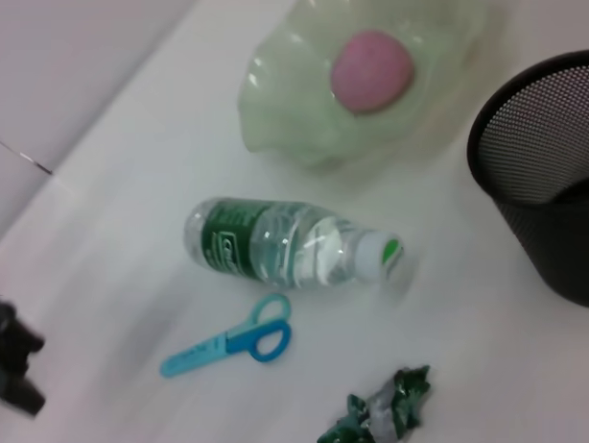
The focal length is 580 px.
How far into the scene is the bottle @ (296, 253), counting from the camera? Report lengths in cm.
37.2

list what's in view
A plastic bottle, blue scissors, a pale green dish with a pink round object, a black mesh container, a crumpled green and silver wrapper, and a bit of something black at the left edge.

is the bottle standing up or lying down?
It's lying on its side.

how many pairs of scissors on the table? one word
One

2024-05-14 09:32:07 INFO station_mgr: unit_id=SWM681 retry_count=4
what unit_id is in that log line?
It's SWM681.

